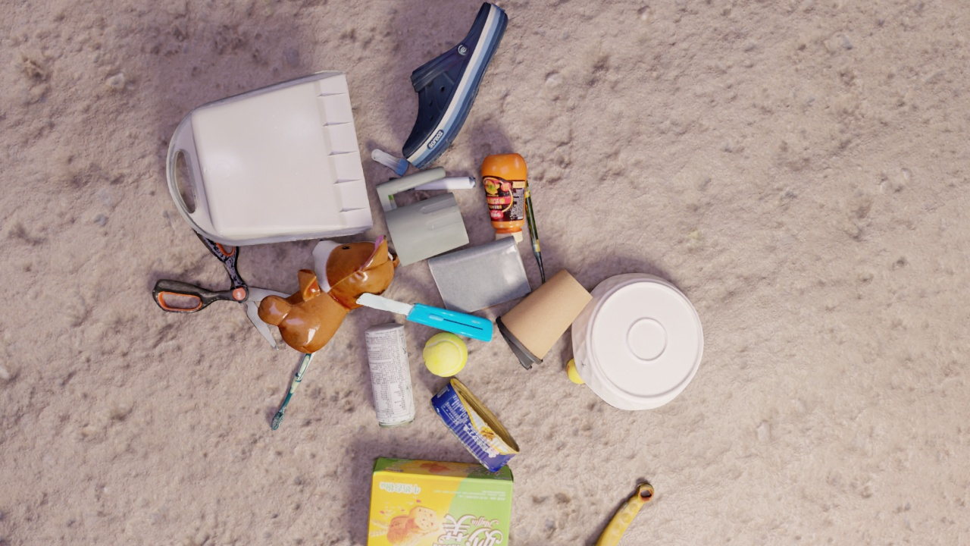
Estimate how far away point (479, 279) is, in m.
1.00
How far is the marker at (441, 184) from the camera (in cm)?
102.6
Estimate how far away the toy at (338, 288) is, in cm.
97.5
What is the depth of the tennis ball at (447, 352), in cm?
102.2
